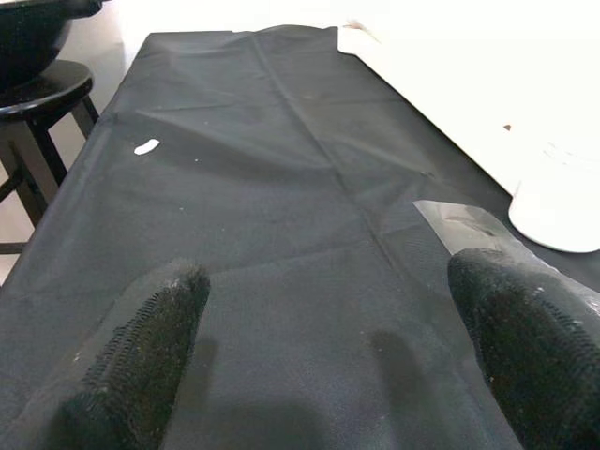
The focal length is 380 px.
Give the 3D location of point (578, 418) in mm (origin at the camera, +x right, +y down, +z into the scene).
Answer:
(44, 31, 61)

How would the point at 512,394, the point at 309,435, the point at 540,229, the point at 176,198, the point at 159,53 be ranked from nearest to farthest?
the point at 512,394
the point at 309,435
the point at 540,229
the point at 176,198
the point at 159,53

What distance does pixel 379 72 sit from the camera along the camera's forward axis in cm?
47.4

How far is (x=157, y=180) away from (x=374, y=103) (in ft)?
0.797

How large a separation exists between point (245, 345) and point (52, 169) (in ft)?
1.609

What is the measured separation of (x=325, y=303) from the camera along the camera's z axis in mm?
199

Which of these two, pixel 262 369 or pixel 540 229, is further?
pixel 540 229

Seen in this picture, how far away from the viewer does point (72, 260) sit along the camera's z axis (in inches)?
8.78

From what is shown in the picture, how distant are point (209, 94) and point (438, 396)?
0.379m

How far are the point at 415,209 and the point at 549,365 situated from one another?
20.0 cm

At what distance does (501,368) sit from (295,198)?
20.3cm

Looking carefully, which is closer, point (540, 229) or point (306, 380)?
point (306, 380)

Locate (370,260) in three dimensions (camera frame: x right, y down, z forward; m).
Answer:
(0.039, 0.021, 0.223)

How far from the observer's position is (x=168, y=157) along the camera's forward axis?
0.316 metres

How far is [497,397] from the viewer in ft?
0.267

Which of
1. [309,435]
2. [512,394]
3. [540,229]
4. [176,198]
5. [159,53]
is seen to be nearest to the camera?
[512,394]

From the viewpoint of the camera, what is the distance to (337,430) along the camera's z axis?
0.488 ft

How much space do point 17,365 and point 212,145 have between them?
21.3 cm

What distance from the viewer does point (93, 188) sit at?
281 millimetres

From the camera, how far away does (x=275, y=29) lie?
0.693 meters

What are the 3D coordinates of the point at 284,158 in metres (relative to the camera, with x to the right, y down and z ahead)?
(-0.016, -0.053, 0.312)

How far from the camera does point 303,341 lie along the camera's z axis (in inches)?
7.14

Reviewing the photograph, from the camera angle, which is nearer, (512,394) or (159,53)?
(512,394)
